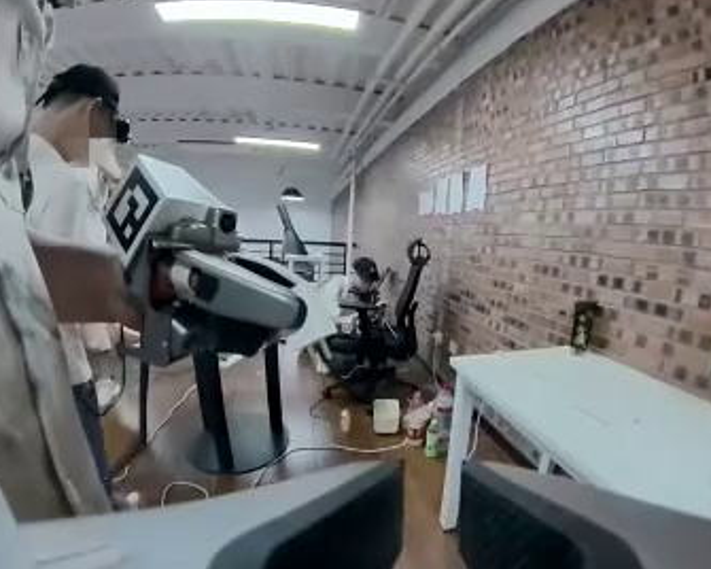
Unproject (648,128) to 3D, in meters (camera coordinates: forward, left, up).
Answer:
(0.751, -0.956, 0.567)

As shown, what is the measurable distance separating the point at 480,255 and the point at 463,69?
1.51m

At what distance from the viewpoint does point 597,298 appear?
3.246 ft

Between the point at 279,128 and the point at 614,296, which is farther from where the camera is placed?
the point at 279,128

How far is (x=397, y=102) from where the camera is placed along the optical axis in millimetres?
3598

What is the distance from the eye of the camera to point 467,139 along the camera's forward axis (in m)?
2.05

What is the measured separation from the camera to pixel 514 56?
1508 mm

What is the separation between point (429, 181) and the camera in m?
2.71

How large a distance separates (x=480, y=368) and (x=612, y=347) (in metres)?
0.55

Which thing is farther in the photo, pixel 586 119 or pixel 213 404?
pixel 213 404

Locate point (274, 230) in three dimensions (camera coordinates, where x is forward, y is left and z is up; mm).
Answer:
(5312, 1320, 878)

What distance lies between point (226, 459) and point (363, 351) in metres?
1.01

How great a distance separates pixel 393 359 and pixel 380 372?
0.14 m

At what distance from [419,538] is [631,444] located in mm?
933

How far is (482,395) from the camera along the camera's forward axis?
2.537ft

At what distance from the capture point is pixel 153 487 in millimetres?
1269

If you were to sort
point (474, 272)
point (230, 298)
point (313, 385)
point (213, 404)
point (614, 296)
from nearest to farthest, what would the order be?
point (230, 298), point (614, 296), point (213, 404), point (474, 272), point (313, 385)

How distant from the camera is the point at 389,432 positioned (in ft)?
5.81

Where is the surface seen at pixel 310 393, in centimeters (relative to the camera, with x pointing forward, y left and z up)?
(228.1, 33.9, -78.2)

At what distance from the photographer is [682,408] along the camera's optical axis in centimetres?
52.4

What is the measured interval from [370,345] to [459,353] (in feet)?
2.05

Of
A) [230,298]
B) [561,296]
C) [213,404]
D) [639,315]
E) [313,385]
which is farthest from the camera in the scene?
[313,385]

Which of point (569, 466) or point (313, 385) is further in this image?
point (313, 385)
